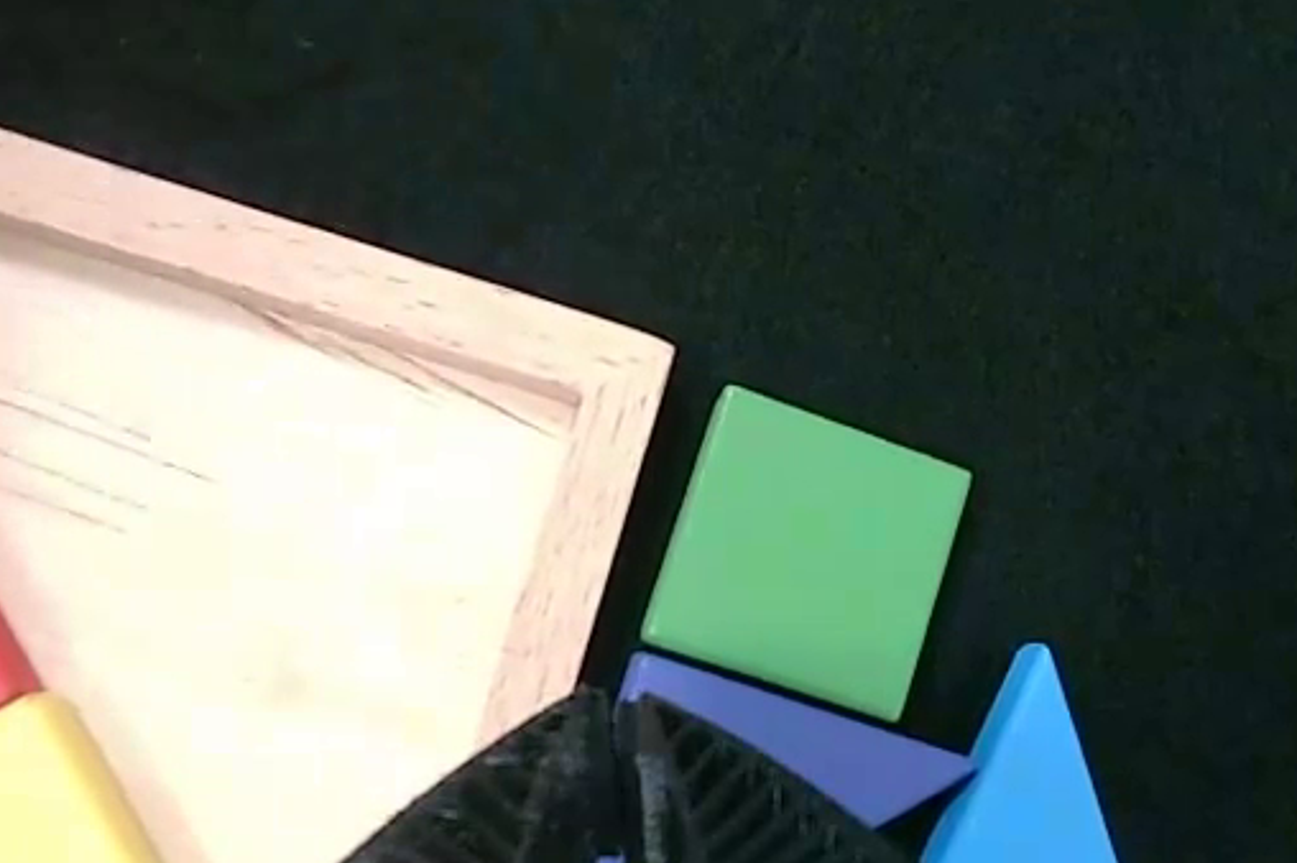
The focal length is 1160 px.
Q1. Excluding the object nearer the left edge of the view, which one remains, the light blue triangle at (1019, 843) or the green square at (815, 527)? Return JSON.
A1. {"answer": "the light blue triangle"}

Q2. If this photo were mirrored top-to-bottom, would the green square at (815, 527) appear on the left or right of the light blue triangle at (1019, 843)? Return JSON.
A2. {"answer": "left"}

